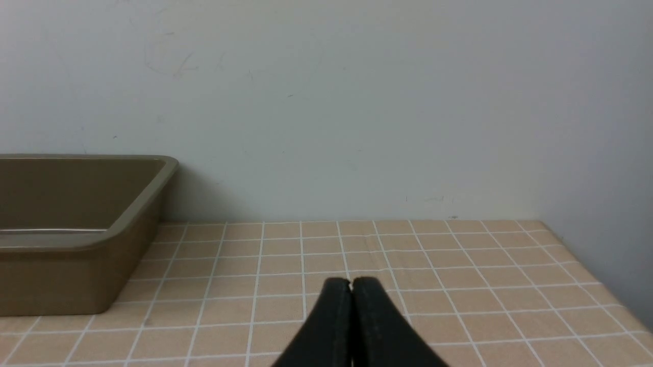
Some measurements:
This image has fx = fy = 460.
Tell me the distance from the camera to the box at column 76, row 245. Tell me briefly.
Estimated at 14.5 inches.
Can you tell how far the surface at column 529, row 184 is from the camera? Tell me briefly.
24.5 inches or so.
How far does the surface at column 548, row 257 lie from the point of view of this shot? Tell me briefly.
21.5 inches, roughly.
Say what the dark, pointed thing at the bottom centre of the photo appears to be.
It appears to be the closed fingers of the gripper.
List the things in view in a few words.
brown open container, tiled surface, plain walls, black gripper
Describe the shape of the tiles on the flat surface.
The tiles are four-sided and laid out in a regular grid.
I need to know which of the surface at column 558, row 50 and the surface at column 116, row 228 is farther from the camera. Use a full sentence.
The surface at column 558, row 50 is the more distant one.
